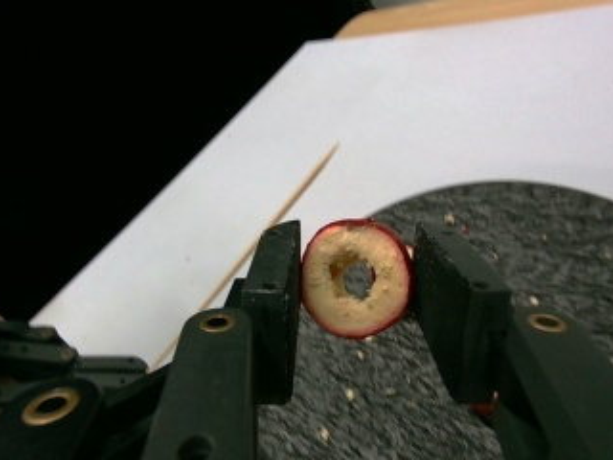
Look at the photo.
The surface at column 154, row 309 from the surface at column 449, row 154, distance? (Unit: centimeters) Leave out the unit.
26.3
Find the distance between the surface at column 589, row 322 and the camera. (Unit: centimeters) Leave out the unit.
15.9
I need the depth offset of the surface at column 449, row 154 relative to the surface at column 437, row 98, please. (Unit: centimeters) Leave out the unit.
-5.0
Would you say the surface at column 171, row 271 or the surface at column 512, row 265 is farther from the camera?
surface at column 171, row 271
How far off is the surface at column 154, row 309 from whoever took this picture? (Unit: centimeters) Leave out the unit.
35.2
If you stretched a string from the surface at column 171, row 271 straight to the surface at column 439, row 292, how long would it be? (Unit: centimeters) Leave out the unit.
33.1
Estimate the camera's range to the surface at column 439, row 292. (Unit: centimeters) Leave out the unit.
8.2
